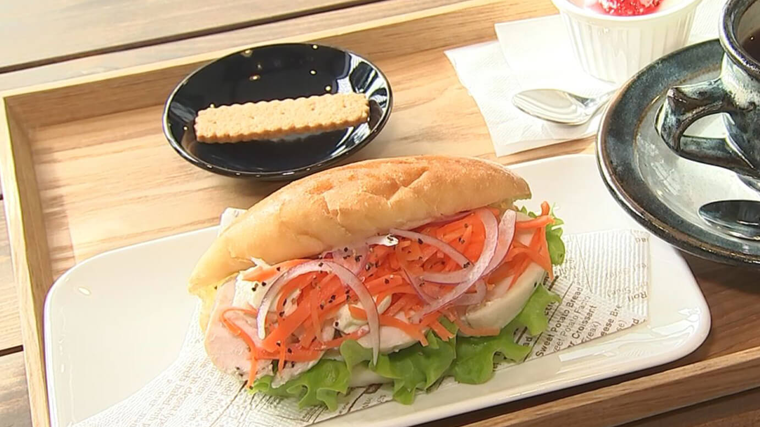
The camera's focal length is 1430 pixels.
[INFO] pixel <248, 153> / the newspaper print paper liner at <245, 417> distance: 16 cm
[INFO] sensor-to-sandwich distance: 53 cm
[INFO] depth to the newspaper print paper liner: 51 cm
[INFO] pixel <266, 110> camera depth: 64 cm
